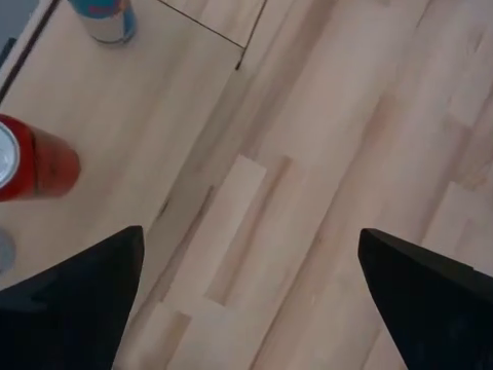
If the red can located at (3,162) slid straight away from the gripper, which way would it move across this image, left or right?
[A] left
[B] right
A
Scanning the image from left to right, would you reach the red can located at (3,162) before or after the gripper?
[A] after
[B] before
B
